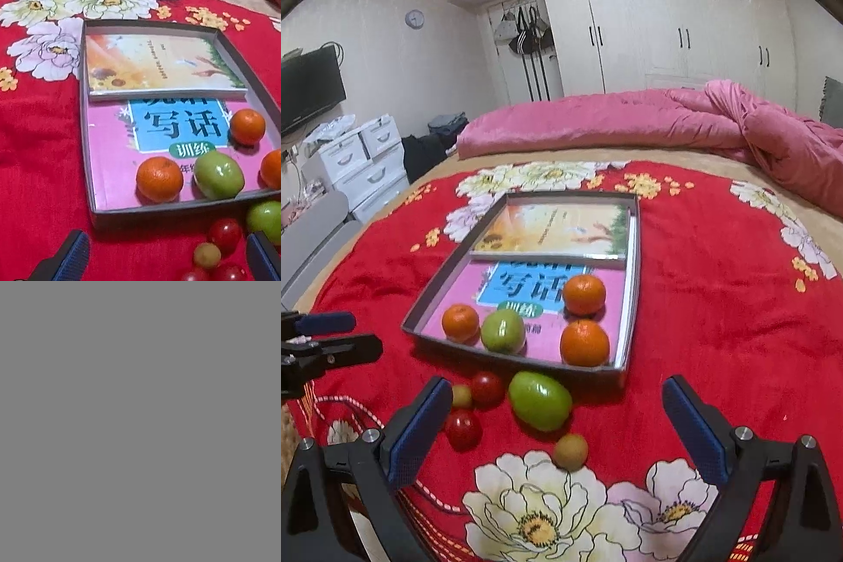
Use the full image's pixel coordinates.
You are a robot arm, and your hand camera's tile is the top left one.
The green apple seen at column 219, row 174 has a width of 1.6 inches.
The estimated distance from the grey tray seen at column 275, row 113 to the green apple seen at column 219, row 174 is 5.7 inches.
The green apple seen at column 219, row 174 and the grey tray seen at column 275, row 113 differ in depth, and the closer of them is the green apple.
